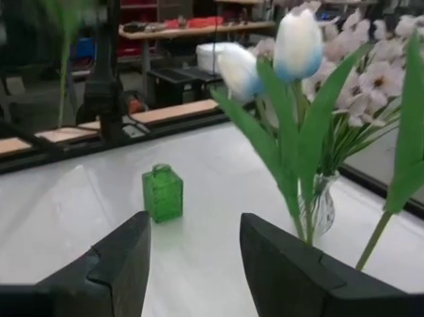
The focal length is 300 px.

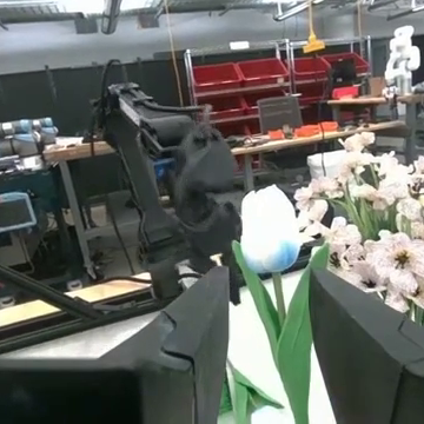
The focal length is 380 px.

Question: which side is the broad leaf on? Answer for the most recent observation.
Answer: Right

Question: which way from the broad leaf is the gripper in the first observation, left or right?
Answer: Left

